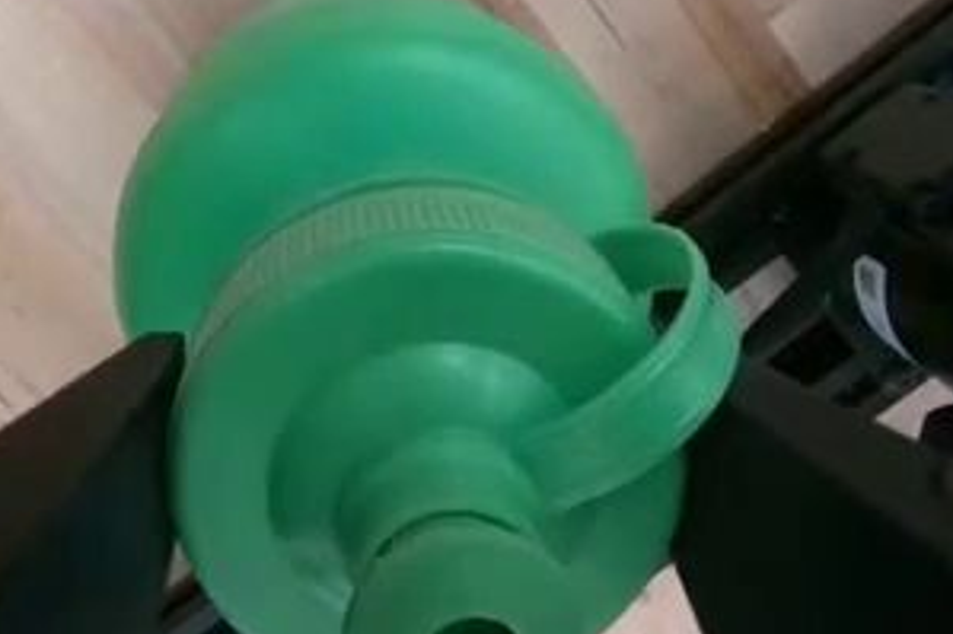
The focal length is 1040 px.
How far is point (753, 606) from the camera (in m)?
0.08
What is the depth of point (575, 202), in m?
0.12
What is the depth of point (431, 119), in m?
0.12
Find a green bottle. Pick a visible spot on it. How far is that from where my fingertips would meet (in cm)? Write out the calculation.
Where the fingertips would meet: at (438, 394), depth ≈ 10.9 cm
Green bottle: at (390, 377), depth ≈ 9.0 cm
Ahead = object depth - fingertip depth = 9.0 - 10.9 = -1.9 cm
Right of the fingertips ≈ -0.6 cm
Down from the fingertips ≈ -0.5 cm
Straight-line distance = √(ahead² + right² + down²) = √((-1.9)² + (-0.6)² + (-0.5)²) = 2.1 cm
